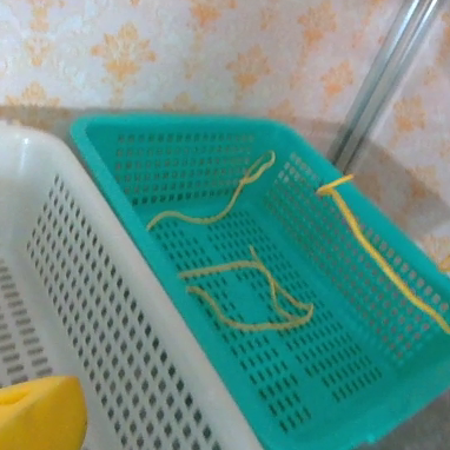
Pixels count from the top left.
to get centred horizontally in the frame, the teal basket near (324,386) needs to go left.
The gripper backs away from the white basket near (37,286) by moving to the right.
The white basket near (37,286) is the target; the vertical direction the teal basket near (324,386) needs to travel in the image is up.
